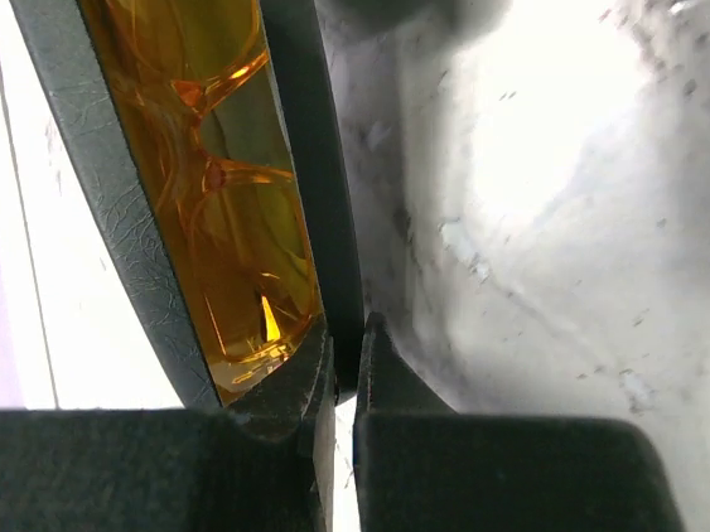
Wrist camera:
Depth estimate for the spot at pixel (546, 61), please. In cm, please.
Approximately 10.5 cm

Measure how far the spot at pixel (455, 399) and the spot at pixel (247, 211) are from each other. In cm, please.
Approximately 7.6 cm

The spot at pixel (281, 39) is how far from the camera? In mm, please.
Approximately 97 mm

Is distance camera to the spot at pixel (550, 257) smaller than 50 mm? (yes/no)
No

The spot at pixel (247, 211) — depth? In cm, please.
Approximately 12.8 cm

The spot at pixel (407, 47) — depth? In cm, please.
Approximately 13.3 cm

